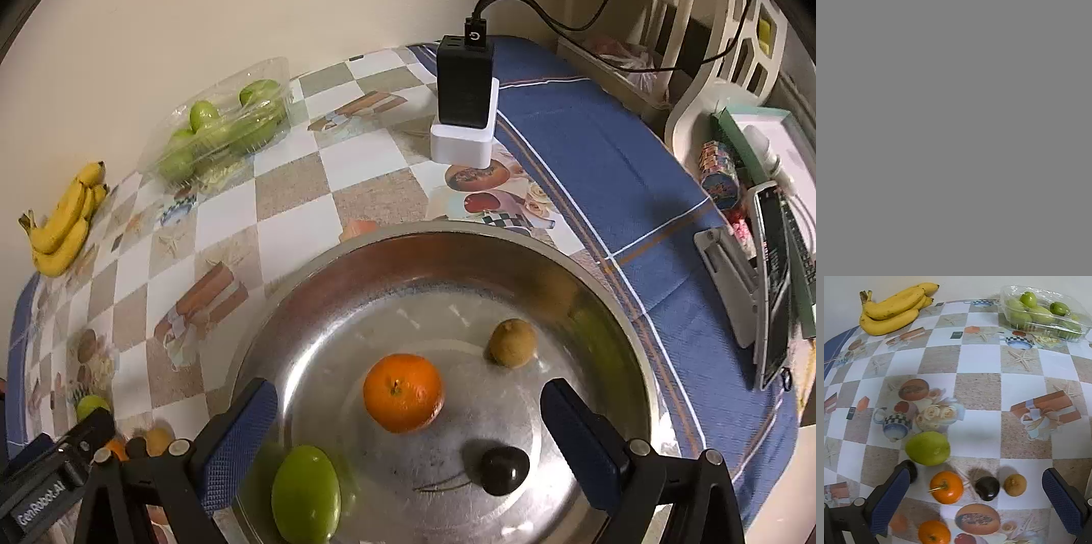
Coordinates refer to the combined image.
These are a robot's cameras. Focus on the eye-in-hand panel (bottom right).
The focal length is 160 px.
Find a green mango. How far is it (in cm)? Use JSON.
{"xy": [927, 448], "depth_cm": 16.0}
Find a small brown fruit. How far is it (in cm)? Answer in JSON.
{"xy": [1015, 484], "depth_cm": 15.0}
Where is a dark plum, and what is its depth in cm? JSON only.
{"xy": [987, 488], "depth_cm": 15.3}
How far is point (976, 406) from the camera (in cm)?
20.8
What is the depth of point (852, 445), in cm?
20.2
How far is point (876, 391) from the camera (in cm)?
23.4
